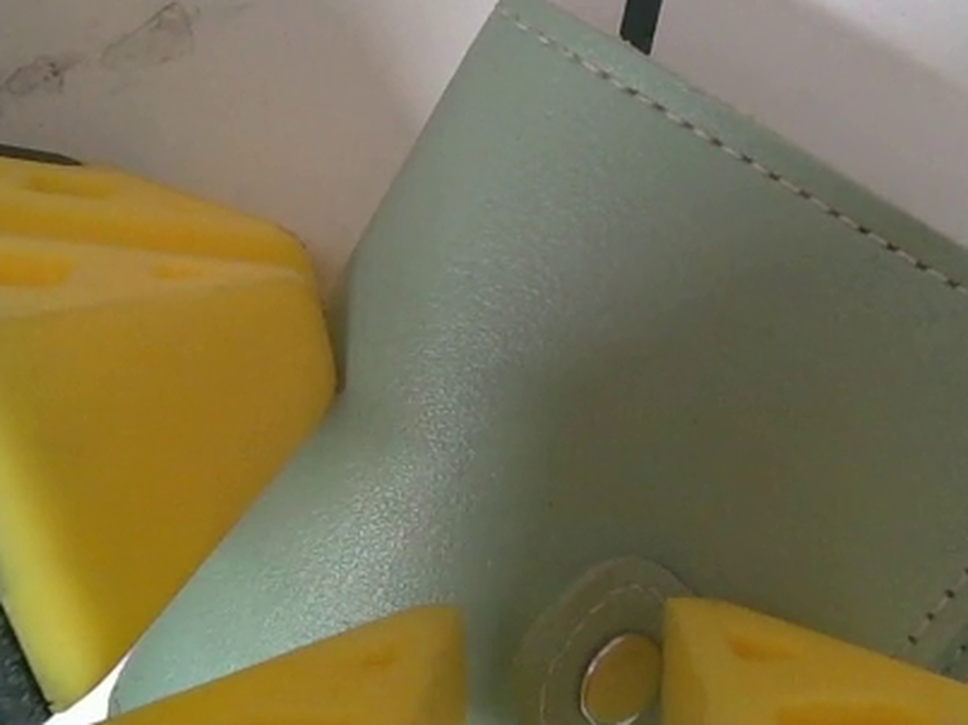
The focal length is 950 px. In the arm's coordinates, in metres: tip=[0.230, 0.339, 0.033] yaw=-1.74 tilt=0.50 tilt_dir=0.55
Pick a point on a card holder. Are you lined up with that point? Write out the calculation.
Card holder: at (736, 387)
Going straight down, the gripper lands at: (563, 650)
Offset right in the picture ≈ 0.016 m
Offset up in the picture ≈ 0.026 m
Picture right, in the arm's axes = (cos(yaw), sin(yaw)) = (cos(-1.74), sin(-1.74)) = (-0.168, -0.986)
Picture up, in the arm's axes = (-sin(yaw), cos(yaw)) = (0.986, -0.168)
Move = offset right · picture right + offset up · picture up = 0.016 · (-0.168, -0.986) + 0.026 · (0.986, -0.168) = (0.023, -0.020) m
Target = tip + move = (0.230, 0.339) + (0.023, -0.020) = (0.253, 0.319) m
Distance to move = √(0.023² + (-0.020)²) = 0.030 m
Lined up (within 0.02 m)? 0.030 ≥ 0.02, so no
